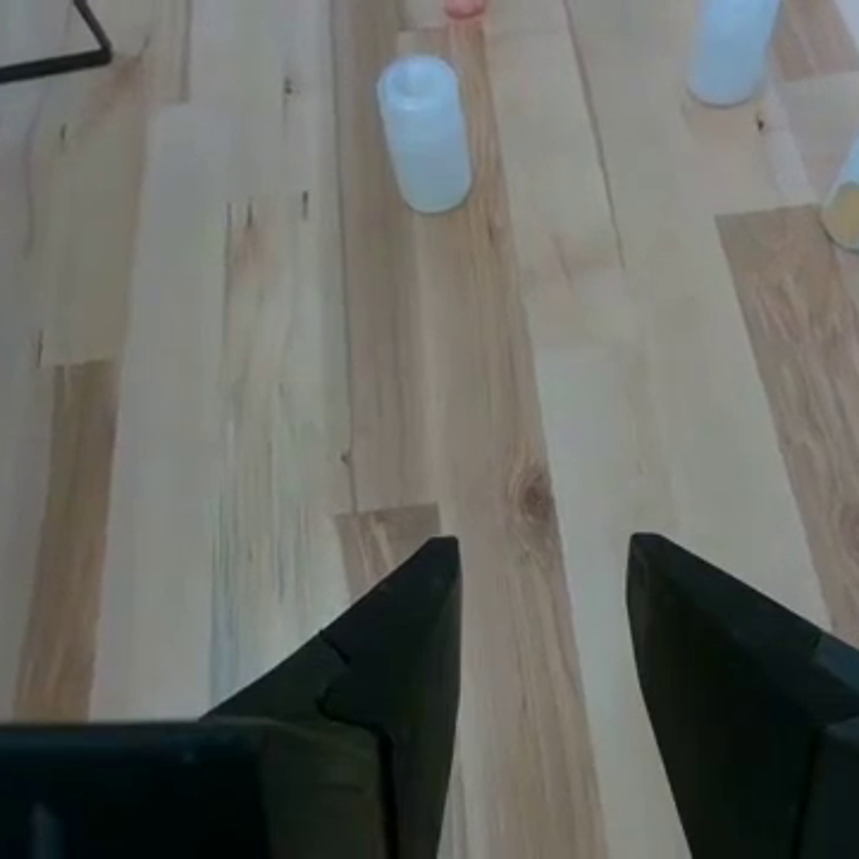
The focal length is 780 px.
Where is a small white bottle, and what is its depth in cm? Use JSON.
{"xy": [421, 84], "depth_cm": 30.3}
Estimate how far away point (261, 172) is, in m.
0.372
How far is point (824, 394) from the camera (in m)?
0.302
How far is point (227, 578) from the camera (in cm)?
29.0
